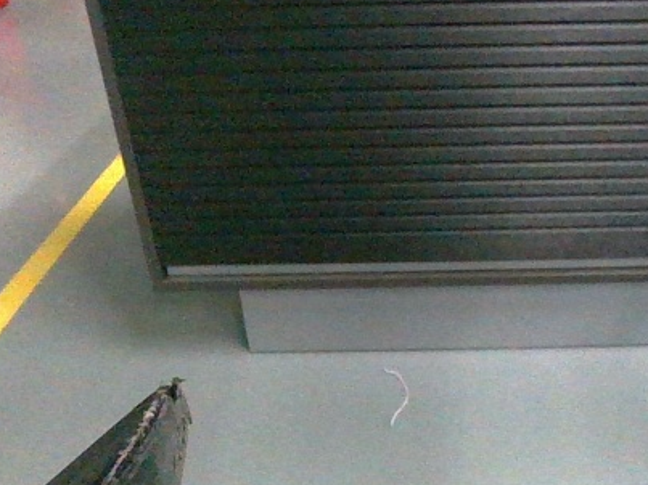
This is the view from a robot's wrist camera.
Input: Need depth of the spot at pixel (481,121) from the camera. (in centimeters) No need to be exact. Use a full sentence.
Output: The spot at pixel (481,121) appears at a camera distance of 72 centimeters.
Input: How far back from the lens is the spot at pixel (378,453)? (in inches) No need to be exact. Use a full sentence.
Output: Seen from the camera, the spot at pixel (378,453) lies at a depth of 31 inches.
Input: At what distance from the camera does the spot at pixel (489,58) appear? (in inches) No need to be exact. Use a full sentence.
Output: From where the picture was taken, the spot at pixel (489,58) is about 27 inches away.
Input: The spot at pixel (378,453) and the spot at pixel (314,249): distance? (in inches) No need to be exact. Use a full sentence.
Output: Going straight from the spot at pixel (378,453) to the spot at pixel (314,249) covers 11 inches.
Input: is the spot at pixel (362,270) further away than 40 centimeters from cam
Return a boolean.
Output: true
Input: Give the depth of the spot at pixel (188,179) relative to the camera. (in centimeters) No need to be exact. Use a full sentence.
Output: From the lens, the spot at pixel (188,179) is about 80 centimeters away.
